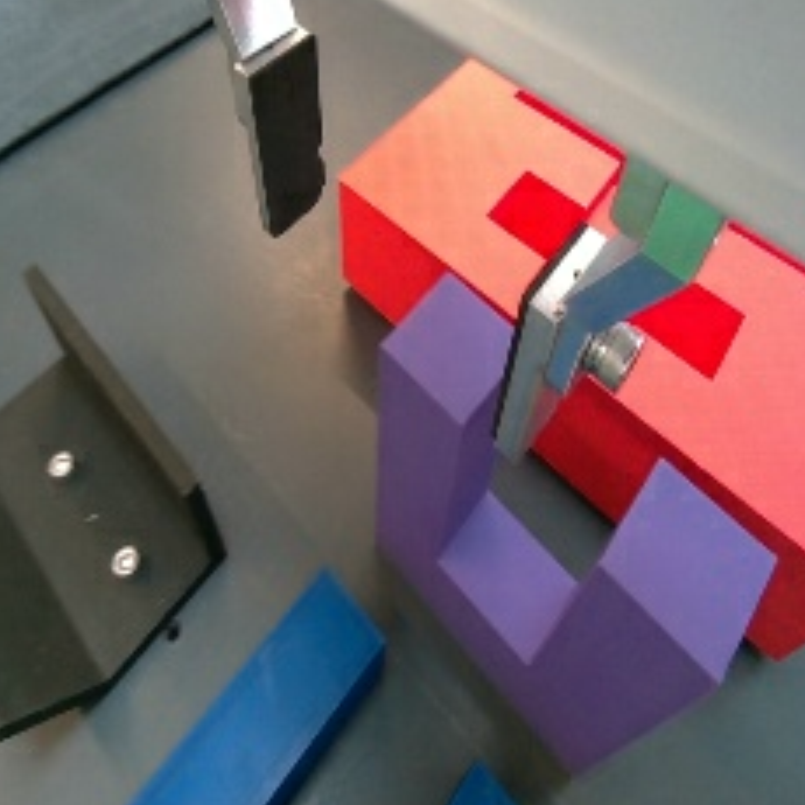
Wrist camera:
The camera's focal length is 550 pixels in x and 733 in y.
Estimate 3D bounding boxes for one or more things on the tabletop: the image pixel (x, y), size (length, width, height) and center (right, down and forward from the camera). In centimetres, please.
purple U-shaped block: [656, 624], [9.6, 3.3, 10.0], [3.7, 3.9, 18.1] cm

